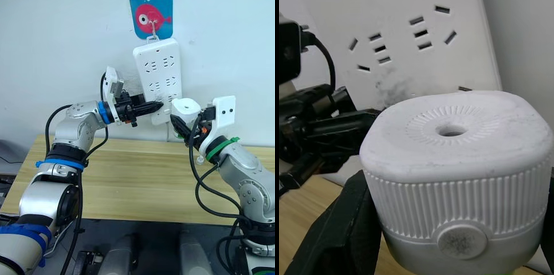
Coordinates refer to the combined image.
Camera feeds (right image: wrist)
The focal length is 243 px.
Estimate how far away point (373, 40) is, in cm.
13.4
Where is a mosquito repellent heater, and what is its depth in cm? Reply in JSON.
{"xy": [455, 181], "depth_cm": 5.9}
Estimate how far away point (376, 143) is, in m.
0.071
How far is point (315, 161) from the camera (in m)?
0.169
